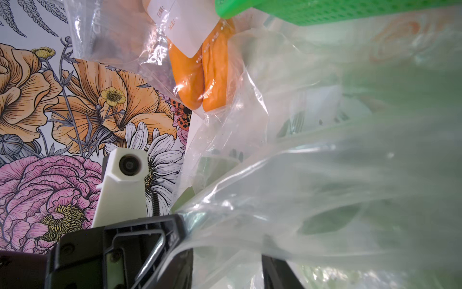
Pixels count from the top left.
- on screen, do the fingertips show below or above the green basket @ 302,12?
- Below
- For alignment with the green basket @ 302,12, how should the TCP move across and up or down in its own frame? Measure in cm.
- Right by 6.5 centimetres, then up by 12.6 centimetres
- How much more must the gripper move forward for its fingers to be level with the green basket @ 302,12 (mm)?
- 116 millimetres
